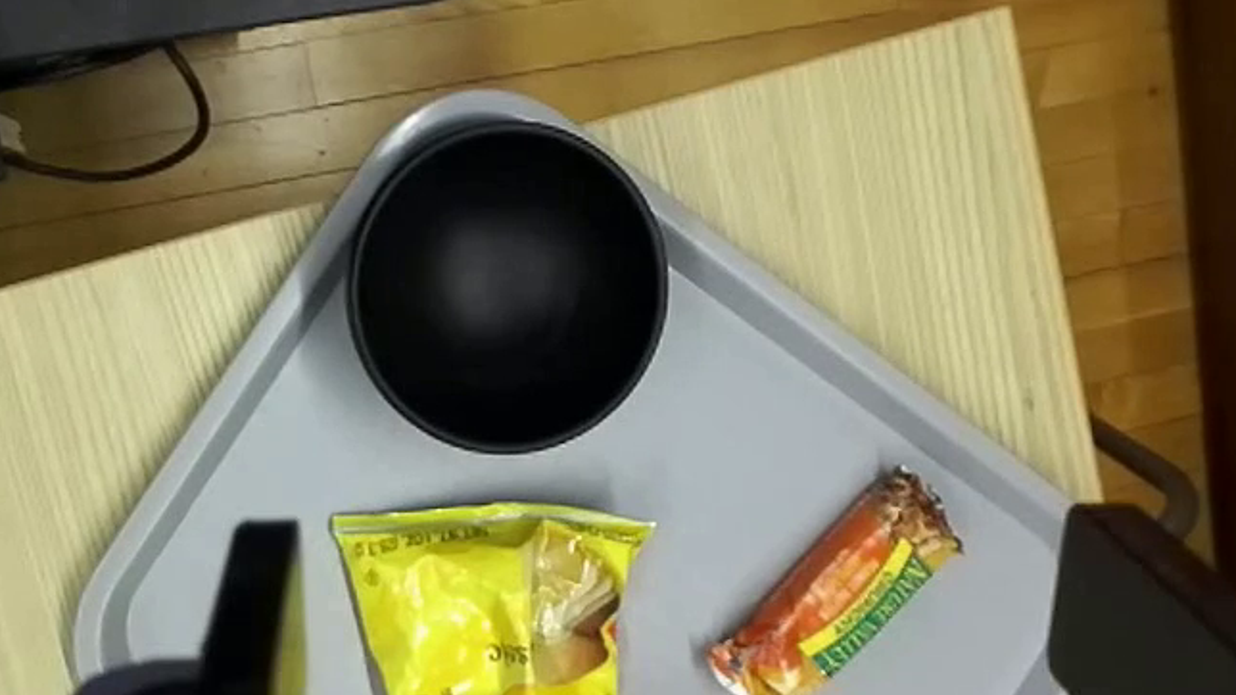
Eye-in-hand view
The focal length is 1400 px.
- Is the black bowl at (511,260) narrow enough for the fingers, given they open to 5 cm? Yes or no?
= no
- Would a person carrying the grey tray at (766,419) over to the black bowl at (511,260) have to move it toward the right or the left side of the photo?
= left
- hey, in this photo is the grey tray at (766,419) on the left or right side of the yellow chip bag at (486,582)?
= right
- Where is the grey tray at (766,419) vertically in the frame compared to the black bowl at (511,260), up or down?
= down
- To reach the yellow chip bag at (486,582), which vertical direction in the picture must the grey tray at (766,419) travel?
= down
